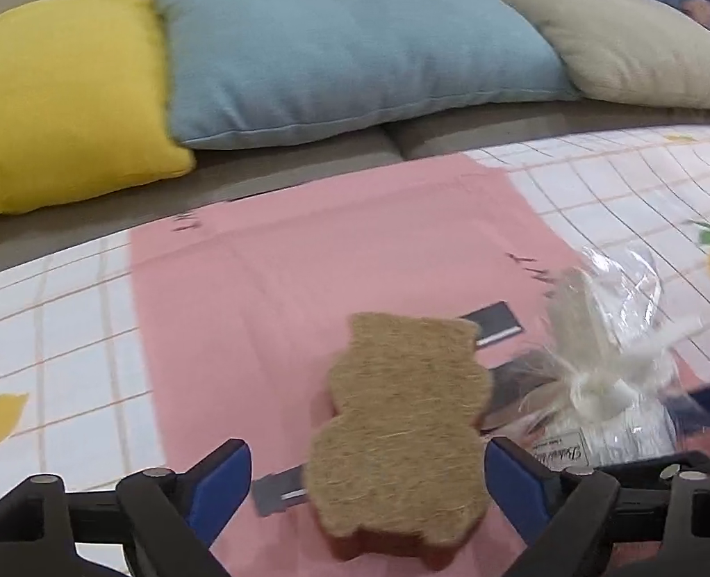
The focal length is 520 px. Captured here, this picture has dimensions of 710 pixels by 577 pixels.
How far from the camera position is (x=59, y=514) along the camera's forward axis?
0.073m

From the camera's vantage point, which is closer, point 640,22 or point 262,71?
point 262,71

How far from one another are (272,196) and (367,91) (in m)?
0.133

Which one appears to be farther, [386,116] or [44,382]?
[386,116]

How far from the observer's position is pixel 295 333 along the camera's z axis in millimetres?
287

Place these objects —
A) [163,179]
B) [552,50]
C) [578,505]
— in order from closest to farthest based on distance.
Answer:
[578,505] < [163,179] < [552,50]

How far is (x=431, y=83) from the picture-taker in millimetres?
448

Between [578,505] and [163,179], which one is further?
[163,179]

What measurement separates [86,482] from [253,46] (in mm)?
360

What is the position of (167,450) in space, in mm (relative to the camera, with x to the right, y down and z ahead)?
(-92, 78, 232)

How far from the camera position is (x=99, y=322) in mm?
293

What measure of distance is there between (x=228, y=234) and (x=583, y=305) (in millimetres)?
246

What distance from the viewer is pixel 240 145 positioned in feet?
1.369

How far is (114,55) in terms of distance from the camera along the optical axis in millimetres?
407

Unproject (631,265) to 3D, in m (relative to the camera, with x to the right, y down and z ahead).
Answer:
(0.197, -0.019, 0.332)

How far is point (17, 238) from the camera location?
37.1 cm

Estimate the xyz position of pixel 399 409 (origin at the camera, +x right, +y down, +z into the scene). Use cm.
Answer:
(1.8, 5.0, 21.1)

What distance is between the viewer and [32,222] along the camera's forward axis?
1.250 ft

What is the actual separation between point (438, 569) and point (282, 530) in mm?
68

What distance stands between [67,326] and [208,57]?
256mm

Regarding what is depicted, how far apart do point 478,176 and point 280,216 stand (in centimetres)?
16.2

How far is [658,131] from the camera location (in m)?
0.509

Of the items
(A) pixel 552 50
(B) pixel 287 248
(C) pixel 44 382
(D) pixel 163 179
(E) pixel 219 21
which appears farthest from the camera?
(A) pixel 552 50
